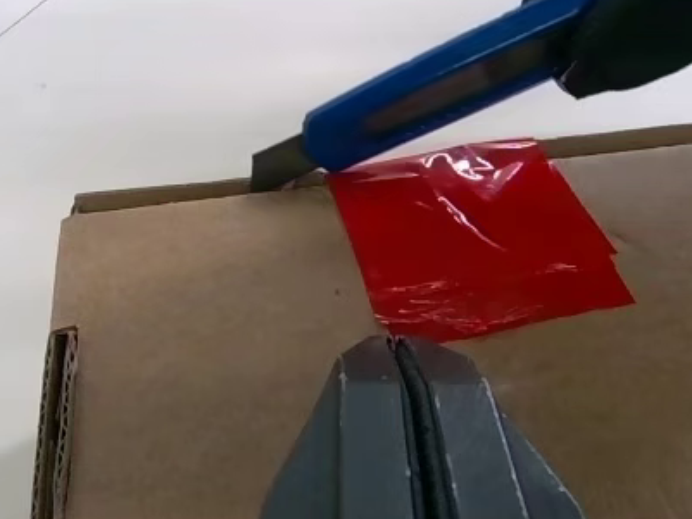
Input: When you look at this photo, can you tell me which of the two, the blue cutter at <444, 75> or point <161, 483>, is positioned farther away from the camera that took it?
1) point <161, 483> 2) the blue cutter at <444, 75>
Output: 2) the blue cutter at <444, 75>
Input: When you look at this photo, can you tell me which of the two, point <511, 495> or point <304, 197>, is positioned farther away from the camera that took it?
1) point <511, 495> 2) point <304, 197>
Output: 2) point <304, 197>
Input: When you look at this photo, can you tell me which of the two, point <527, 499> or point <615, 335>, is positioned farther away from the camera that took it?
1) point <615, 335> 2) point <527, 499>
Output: 1) point <615, 335>
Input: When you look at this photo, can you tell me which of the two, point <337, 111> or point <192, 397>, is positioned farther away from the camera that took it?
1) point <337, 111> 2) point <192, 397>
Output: 1) point <337, 111>
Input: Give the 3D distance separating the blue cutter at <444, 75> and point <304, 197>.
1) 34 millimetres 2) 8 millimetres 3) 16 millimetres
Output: 1) 34 millimetres
